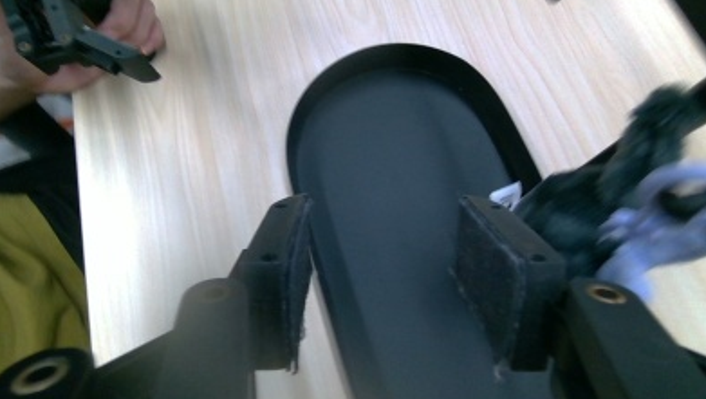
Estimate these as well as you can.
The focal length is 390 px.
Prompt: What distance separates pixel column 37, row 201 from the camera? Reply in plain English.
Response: Looks like 14.9 inches.

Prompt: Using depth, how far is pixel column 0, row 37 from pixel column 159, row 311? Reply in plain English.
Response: Around 8.2 inches, point to point.

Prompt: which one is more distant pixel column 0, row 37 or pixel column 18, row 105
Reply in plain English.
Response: Pixel column 18, row 105, I'd say.

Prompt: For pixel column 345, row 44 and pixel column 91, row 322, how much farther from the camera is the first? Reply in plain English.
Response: Pixel column 345, row 44 is farther by 2.0 inches.

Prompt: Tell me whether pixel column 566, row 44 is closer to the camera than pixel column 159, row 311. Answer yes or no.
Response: no

